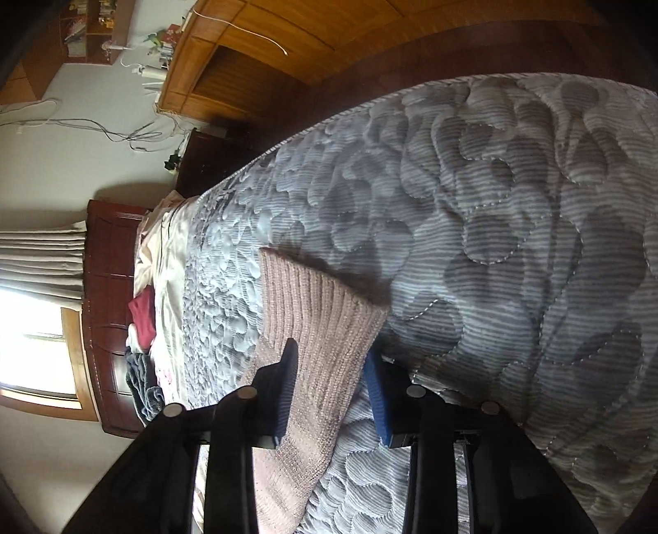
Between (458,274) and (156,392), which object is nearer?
(458,274)

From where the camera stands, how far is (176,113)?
4.225 ft

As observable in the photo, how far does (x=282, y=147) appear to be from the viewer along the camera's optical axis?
0.18 m

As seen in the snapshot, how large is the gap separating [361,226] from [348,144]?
0.05 meters

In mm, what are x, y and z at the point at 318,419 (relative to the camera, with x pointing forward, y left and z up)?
(119, 5, -74)

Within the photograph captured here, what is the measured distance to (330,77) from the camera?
100.9 centimetres

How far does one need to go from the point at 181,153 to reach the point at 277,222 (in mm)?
1581

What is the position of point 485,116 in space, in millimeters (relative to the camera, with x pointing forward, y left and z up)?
(67, -59, 62)

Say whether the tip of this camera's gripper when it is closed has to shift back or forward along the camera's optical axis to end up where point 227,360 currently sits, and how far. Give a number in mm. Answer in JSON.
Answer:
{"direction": "forward", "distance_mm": 90}

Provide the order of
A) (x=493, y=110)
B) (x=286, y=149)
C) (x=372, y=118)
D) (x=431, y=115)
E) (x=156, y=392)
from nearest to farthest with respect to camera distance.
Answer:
(x=493, y=110) → (x=431, y=115) → (x=372, y=118) → (x=286, y=149) → (x=156, y=392)

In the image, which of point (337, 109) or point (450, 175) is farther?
point (337, 109)

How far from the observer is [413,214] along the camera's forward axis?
0.297 ft

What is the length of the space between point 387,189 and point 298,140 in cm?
9.8

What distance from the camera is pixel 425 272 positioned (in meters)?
0.09

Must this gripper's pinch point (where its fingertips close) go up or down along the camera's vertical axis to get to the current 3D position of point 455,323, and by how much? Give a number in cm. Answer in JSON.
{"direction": "up", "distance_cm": 2.2}

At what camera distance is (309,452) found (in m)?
0.12

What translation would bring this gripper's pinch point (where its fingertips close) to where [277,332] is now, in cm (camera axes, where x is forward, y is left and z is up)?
(2.2, 3.3, 0.4)

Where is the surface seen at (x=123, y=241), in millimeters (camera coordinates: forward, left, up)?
(1205, 1321, 245)

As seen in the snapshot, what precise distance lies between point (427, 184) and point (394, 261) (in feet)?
0.11

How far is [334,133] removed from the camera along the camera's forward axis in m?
0.13

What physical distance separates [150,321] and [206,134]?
45.15 inches

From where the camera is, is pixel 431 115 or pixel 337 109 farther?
pixel 337 109

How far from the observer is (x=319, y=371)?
0.12 metres

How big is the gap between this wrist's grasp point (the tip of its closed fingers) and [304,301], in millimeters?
29

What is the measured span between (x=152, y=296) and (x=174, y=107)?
1339 millimetres

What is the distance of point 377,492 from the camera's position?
8.6 centimetres

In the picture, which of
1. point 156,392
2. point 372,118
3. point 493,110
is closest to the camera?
point 493,110
